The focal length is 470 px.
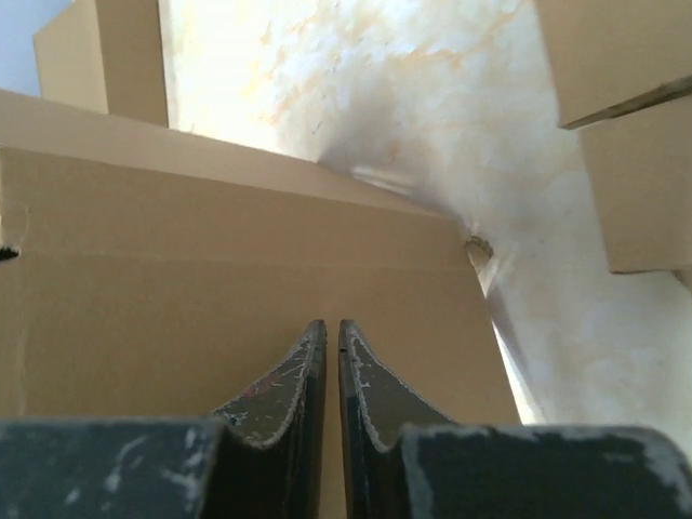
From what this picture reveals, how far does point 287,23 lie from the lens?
337mm

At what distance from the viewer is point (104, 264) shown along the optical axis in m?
0.114

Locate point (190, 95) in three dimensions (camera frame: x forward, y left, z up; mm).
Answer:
(456, 152, 160)

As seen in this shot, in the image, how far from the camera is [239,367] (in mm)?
131

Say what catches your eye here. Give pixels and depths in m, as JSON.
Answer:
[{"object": "box panel", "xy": [210, 260], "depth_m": 0.137}]

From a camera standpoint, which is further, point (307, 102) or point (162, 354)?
point (307, 102)

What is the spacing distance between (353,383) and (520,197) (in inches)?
6.76

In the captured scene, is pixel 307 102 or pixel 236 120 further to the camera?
pixel 236 120

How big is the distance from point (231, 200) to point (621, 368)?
0.185 m

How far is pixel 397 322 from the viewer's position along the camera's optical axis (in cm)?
18.8

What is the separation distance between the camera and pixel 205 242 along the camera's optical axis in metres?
0.138

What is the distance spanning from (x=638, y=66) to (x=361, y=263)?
0.386 ft

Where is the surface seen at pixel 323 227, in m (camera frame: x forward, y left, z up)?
(0.178, 0.008, 0.012)

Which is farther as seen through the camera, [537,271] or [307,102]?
[307,102]

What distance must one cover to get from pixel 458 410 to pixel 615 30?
6.04 inches

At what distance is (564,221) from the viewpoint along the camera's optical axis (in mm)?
218

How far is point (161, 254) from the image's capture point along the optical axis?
0.126m

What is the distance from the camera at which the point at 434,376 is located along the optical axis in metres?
0.192
